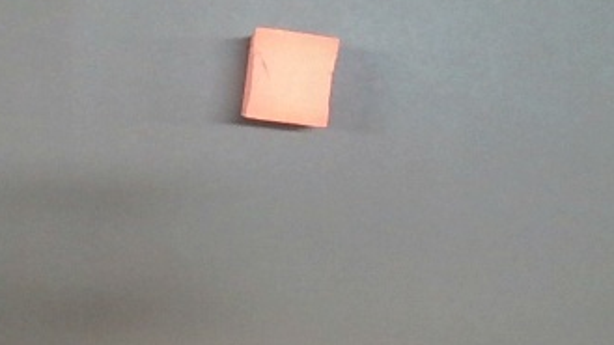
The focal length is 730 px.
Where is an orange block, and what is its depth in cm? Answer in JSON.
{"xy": [292, 64], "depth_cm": 51.6}
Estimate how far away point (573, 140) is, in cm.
57.2
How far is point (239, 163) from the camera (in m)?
0.576
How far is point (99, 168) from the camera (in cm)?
57.6
